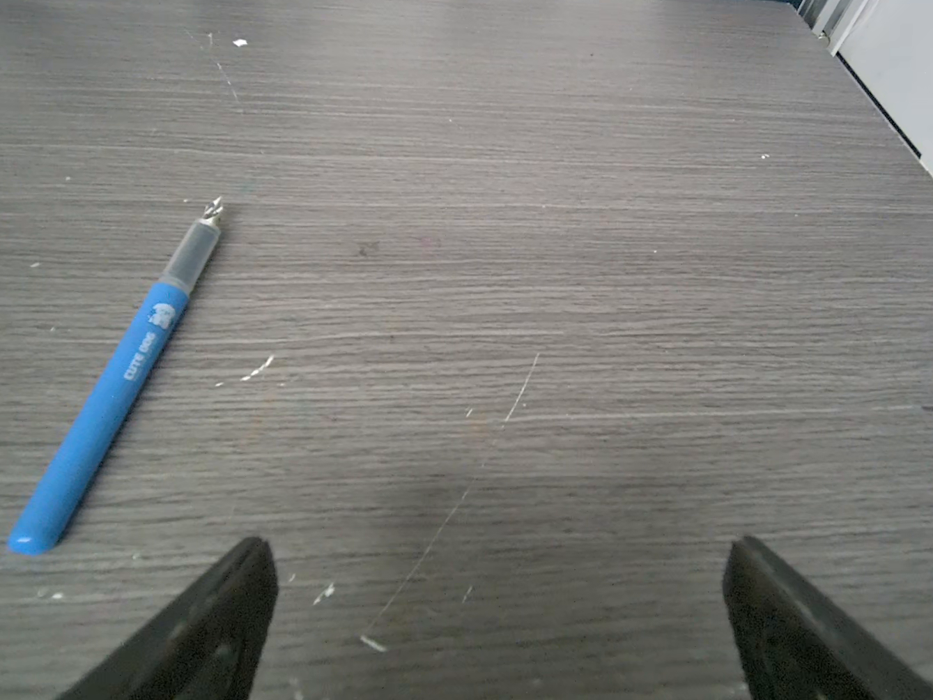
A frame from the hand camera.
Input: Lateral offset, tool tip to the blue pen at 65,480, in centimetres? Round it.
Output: 12 cm left.
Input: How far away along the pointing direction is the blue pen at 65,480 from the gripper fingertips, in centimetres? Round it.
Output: Approx. 4 cm.
